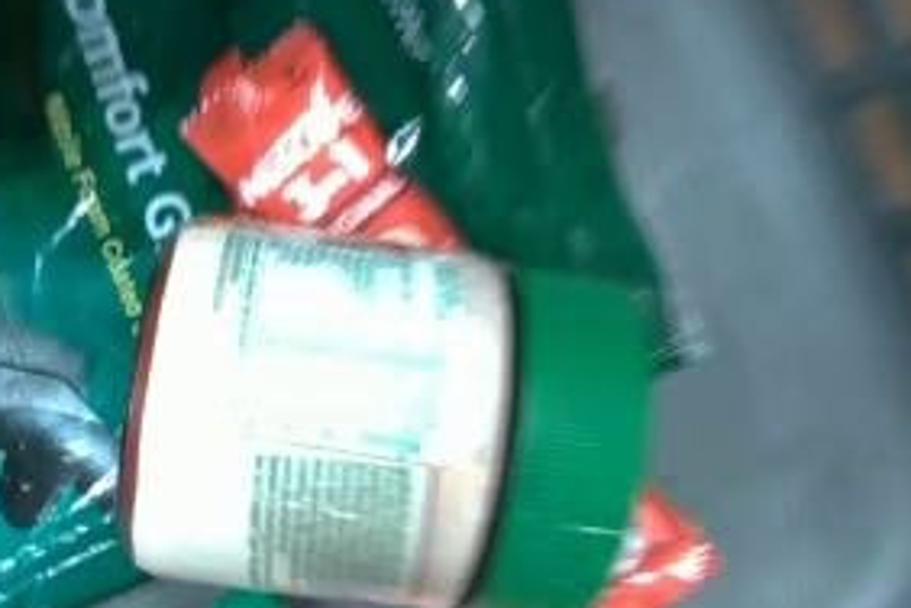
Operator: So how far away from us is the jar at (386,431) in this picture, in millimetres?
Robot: 167 mm.
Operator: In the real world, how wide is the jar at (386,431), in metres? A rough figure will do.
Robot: 0.08 m.
